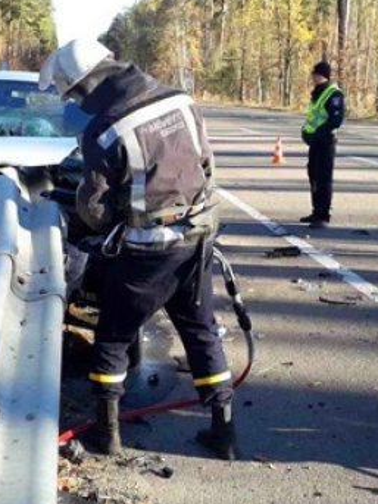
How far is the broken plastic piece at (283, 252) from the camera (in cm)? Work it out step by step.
Endpoints: (265, 253), (301, 251)
Physical span ≈ 33.0 cm
Span in pixels = sqrt((301 - 265)^2 + (253 - 251)^2) = 36 px
Focal length ≈ 910 px
Distance = focal length * physical span / span in pixels = 910 * 33.0 / 36 = 834.2 cm
